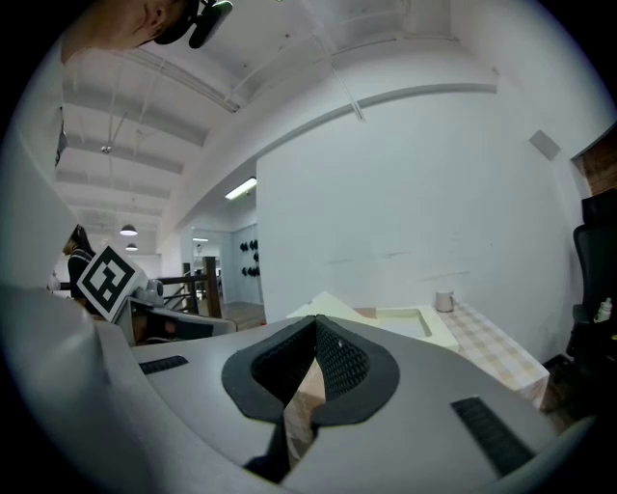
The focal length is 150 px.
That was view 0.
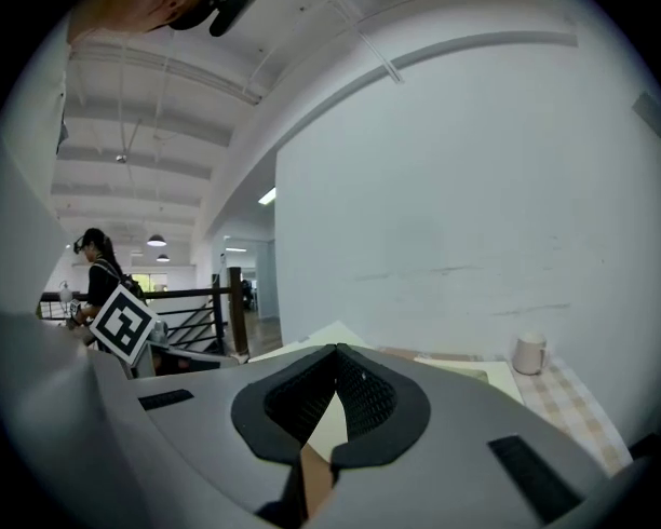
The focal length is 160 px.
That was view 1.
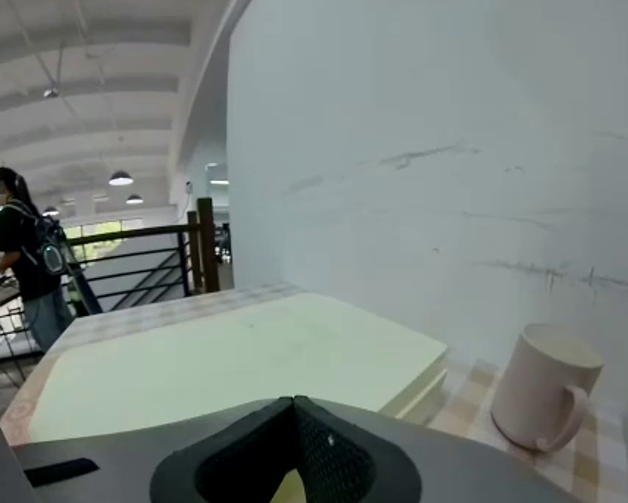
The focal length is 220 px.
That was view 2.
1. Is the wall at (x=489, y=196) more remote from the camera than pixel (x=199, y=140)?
No.
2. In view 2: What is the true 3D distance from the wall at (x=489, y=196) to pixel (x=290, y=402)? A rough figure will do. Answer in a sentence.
I'd say 0.3m.
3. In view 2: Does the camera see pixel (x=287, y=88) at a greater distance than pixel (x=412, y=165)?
Yes.
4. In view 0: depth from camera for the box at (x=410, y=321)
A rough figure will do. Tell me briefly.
0.5m or so.
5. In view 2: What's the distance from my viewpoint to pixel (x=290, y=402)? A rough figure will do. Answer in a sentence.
It's about 0.1m away.
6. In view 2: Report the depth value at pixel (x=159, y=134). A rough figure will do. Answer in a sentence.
The camera is 4.3m from pixel (x=159, y=134).
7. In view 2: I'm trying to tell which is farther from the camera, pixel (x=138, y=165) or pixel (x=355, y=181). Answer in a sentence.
Pixel (x=138, y=165) is further away.
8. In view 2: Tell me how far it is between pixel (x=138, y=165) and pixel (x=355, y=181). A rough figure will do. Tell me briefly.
Straight line: 6.1m.
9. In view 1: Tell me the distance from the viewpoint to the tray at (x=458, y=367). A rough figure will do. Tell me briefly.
Maybe 0.3m.
